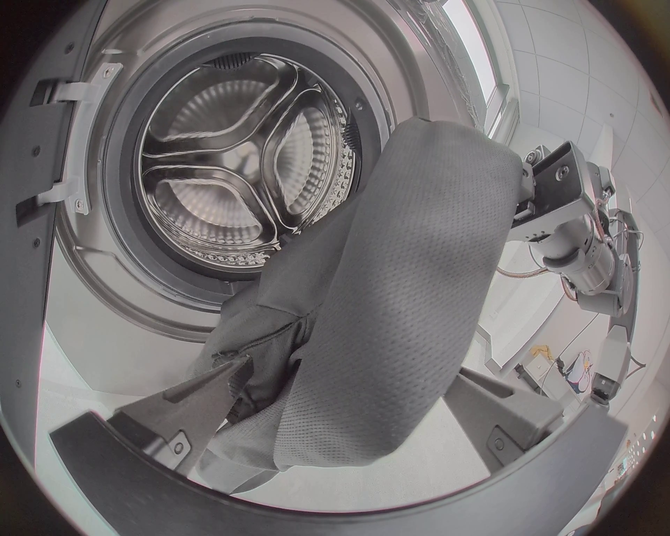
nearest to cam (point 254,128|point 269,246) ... point 254,128
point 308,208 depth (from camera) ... 54cm
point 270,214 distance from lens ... 47cm
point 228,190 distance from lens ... 38cm
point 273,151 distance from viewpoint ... 37cm
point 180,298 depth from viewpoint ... 17cm
